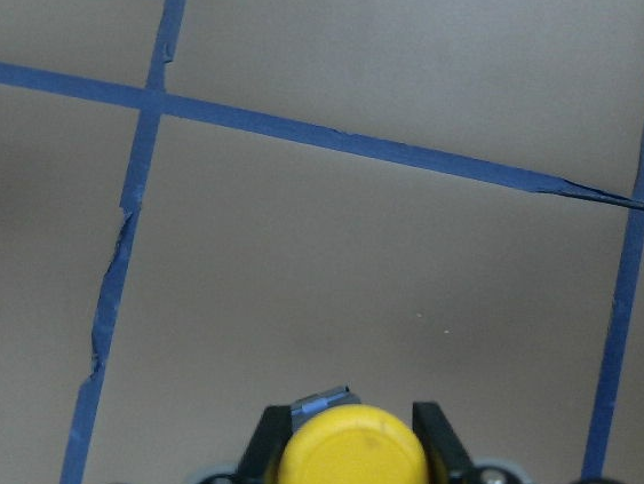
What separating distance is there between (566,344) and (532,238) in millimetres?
53

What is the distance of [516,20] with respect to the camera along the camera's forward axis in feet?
0.84

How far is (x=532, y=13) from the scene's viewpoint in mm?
256

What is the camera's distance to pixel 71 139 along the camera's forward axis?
23.9 centimetres

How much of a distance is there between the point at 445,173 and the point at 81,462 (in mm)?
213

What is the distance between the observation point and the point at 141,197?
0.24 m

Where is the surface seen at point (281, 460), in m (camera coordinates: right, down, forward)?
(-0.010, 0.056, 0.135)

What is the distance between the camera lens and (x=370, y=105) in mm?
250

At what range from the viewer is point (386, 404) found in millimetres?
247

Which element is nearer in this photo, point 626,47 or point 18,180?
point 18,180

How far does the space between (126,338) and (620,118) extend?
0.25m

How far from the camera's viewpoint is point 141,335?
240mm

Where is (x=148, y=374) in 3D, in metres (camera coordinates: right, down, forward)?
(-0.079, 0.060, 0.240)

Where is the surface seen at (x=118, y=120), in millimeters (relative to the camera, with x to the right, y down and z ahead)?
(-93, -55, 241)

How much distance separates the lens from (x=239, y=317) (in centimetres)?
24.4

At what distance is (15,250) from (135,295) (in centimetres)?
5.8

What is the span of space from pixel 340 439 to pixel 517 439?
0.15m

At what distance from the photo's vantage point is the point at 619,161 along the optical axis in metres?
0.26

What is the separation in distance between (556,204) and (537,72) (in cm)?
6.3
